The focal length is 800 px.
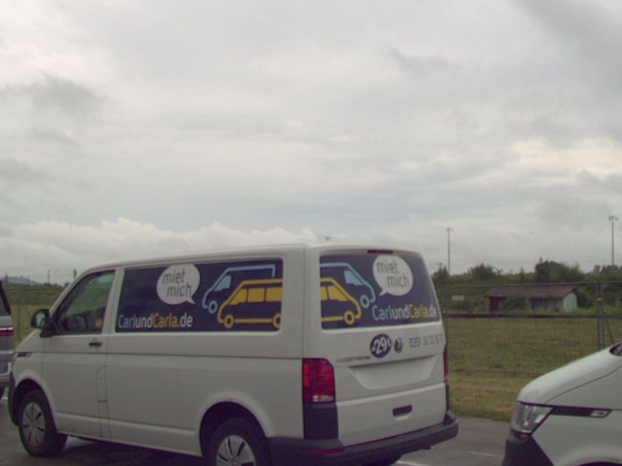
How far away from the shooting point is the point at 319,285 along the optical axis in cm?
567

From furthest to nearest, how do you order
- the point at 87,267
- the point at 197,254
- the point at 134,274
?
the point at 87,267 → the point at 134,274 → the point at 197,254

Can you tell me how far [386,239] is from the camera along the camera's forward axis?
248 inches

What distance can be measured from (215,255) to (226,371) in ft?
3.04

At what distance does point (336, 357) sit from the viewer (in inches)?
221

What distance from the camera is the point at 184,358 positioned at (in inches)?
249

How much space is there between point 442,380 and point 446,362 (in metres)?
0.17

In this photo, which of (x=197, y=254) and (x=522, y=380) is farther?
(x=197, y=254)

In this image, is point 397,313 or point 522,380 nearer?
point 522,380

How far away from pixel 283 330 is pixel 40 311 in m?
3.09

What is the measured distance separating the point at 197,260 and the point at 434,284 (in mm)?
1994

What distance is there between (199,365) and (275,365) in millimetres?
814

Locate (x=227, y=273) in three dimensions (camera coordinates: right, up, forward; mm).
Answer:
(-649, -312, 6213)

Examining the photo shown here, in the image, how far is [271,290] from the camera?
5.86 meters

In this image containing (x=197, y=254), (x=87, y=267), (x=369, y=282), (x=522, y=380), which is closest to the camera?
(x=522, y=380)

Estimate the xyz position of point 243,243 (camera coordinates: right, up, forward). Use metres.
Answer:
(-0.52, -0.08, 6.17)

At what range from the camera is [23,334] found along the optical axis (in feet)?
26.7

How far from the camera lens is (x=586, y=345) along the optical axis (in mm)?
4774

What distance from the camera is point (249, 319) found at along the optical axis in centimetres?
596

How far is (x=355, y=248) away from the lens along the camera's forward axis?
5.99 metres

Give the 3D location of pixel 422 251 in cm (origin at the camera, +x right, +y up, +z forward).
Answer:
(93, -15, 674)

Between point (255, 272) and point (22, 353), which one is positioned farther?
point (22, 353)

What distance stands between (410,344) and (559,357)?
4.67ft
